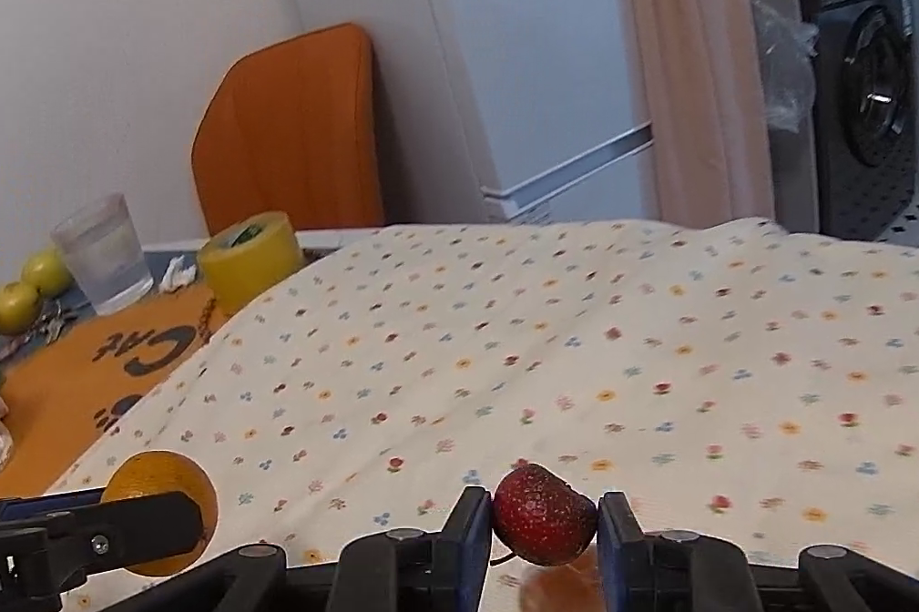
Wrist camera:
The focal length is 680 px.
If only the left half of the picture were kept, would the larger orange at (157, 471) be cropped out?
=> no
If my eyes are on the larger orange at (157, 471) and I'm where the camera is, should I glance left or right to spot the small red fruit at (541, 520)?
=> right
